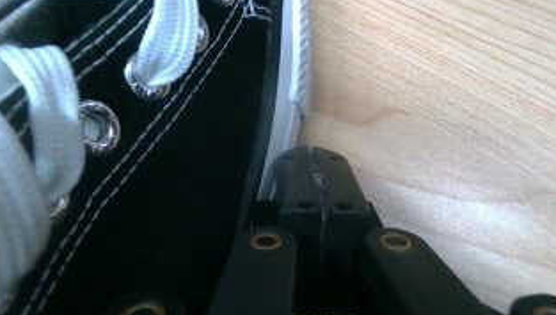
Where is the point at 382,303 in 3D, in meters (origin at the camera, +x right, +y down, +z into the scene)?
(0.017, 0.023, 0.061)

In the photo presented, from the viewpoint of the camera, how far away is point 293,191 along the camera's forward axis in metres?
0.084

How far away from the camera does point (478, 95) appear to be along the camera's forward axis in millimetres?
134

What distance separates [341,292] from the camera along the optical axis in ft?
0.263

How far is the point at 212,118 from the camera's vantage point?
0.099 meters

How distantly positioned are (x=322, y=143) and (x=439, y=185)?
0.040m

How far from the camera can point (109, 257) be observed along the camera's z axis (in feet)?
0.268

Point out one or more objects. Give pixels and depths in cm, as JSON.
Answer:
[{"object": "sneaker", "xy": [162, 171], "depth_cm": 9.1}, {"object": "desk", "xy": [500, 84], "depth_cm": 13.5}]

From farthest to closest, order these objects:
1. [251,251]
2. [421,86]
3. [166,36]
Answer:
[421,86]
[166,36]
[251,251]

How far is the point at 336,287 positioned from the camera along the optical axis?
0.080 metres

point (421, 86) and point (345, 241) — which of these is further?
point (421, 86)

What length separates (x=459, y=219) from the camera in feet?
0.393

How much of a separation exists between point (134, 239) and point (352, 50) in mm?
99

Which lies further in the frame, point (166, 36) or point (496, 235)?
point (496, 235)

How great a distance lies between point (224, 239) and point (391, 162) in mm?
62

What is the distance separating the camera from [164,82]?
0.091 m

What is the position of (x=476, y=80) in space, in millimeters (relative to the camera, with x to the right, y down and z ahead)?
(69, -27, 136)

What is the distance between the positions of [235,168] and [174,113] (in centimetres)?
2.0
